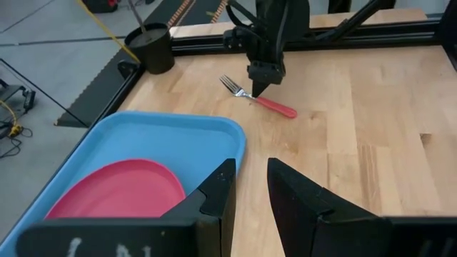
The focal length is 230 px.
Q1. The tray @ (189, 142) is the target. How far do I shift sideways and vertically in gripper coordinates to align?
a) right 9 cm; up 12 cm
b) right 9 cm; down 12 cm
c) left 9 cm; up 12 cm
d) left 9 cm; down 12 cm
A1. d) left 9 cm; down 12 cm

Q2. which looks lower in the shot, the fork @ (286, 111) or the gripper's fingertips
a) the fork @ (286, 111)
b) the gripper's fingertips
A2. b) the gripper's fingertips

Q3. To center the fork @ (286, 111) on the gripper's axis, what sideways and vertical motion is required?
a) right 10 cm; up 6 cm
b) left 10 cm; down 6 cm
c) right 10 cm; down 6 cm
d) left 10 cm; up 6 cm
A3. c) right 10 cm; down 6 cm

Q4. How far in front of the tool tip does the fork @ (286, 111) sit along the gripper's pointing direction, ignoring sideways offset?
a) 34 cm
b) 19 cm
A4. a) 34 cm

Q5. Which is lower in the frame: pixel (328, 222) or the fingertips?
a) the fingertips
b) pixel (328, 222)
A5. b) pixel (328, 222)

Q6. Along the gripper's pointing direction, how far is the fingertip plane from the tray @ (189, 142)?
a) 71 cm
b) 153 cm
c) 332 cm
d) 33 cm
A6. d) 33 cm

